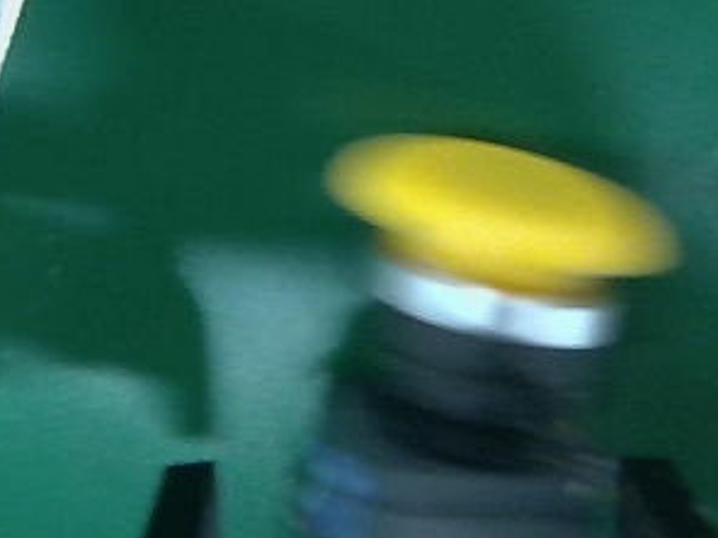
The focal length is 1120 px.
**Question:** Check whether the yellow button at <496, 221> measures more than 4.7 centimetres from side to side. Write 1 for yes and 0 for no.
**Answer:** 0

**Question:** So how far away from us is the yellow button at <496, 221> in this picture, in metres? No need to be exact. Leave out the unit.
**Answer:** 0.16

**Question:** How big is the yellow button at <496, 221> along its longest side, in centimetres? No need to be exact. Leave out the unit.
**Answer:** 5

